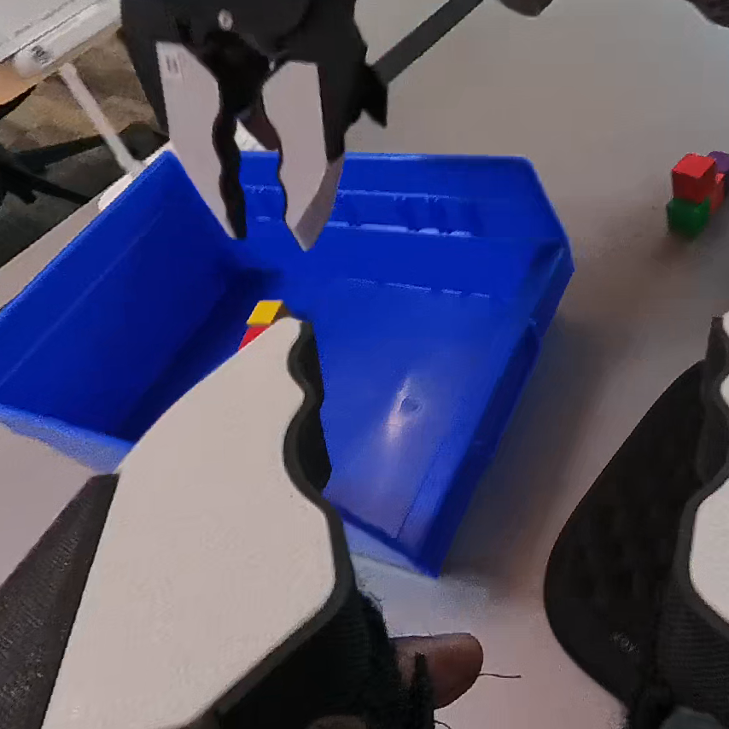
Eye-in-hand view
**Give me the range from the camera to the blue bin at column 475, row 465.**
The depth of the blue bin at column 475, row 465 is 32.7 cm.

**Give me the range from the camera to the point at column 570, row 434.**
The depth of the point at column 570, row 434 is 36.0 cm.

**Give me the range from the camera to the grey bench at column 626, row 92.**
The depth of the grey bench at column 626, row 92 is 53.1 cm.

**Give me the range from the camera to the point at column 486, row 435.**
The depth of the point at column 486, row 435 is 33.2 cm.

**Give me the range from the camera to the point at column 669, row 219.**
The depth of the point at column 669, row 219 is 41.2 cm.

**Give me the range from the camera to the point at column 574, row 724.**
The depth of the point at column 574, row 724 is 27.5 cm.

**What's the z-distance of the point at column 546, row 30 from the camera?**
The estimated depth of the point at column 546, row 30 from the camera is 64.2 cm.

